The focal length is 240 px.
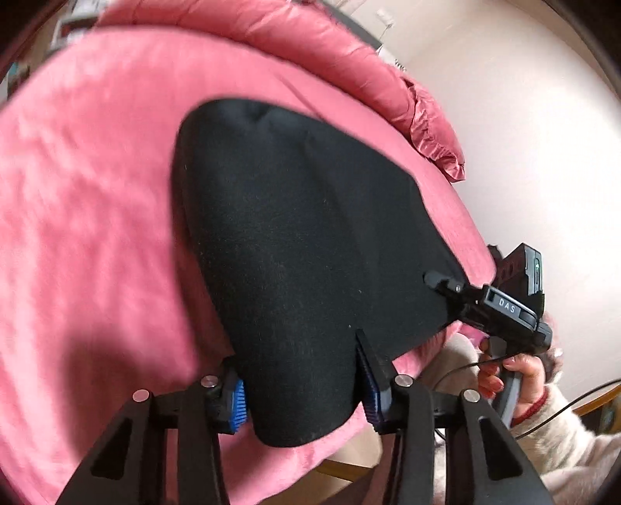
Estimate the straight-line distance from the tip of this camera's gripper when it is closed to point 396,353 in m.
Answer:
0.078

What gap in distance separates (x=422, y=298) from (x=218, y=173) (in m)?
0.196

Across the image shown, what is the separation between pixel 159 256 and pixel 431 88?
232.9cm

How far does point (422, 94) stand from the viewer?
714 mm

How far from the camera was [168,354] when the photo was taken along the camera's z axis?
0.103 metres

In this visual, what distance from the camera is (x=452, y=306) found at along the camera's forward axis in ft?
0.715

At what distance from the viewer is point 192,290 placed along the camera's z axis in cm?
12.5

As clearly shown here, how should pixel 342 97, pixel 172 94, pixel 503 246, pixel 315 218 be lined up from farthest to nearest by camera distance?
pixel 503 246, pixel 342 97, pixel 172 94, pixel 315 218

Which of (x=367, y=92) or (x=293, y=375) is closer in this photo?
(x=293, y=375)

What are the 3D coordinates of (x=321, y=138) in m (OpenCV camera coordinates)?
(0.017, -0.142, 0.227)

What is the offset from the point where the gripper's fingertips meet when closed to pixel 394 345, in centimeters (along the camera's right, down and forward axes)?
(6.7, 2.0, 3.2)

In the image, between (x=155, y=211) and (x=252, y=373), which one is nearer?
(x=252, y=373)

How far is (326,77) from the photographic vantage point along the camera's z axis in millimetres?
542

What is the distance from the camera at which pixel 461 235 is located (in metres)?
0.649

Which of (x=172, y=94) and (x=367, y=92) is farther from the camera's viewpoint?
(x=367, y=92)

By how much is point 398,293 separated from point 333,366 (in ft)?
0.383

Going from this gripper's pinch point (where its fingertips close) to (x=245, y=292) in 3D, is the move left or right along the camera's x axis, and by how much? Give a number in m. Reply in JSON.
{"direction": "left", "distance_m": 0.024}

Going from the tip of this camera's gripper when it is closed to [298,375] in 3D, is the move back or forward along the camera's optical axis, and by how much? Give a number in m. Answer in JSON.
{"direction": "back", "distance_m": 0.045}

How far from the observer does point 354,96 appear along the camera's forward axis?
2.084ft

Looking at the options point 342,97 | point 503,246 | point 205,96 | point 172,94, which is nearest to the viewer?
point 172,94

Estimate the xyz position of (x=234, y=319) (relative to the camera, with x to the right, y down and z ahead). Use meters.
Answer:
(-0.030, 0.020, 0.097)

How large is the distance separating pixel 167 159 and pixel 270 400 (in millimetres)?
178

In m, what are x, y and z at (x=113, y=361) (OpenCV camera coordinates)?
(-0.094, 0.044, 0.083)

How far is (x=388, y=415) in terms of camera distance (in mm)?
63

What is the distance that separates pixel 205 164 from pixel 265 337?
0.344 feet

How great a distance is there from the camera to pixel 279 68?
40.2 centimetres

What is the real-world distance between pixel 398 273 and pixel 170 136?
9.21 inches
